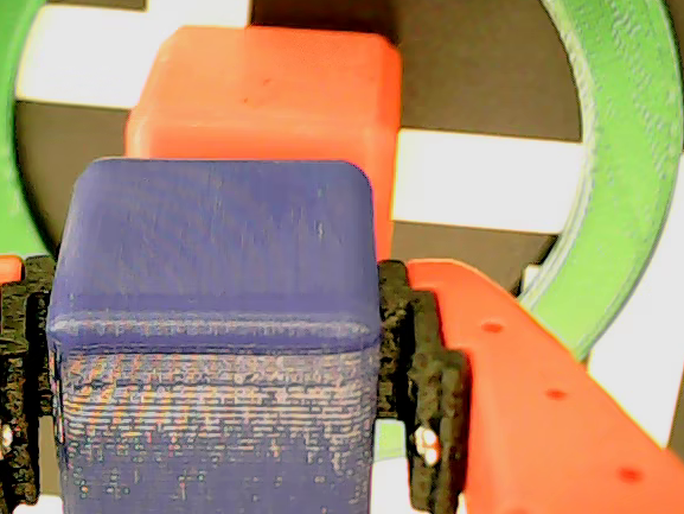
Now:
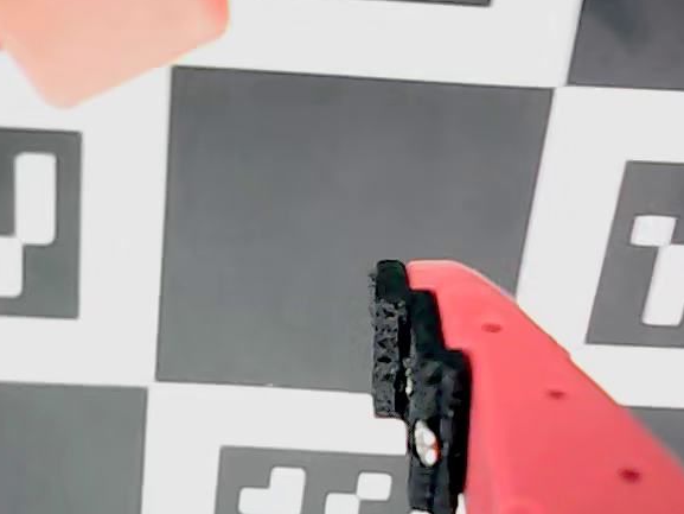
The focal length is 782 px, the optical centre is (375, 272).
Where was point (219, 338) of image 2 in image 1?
out of view
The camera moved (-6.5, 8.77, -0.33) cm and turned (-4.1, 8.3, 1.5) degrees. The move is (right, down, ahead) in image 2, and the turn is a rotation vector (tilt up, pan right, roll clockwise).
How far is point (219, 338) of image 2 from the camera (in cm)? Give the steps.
In image 1: out of view, so can't triangulate
Depth by eye ≈ 27.1 cm
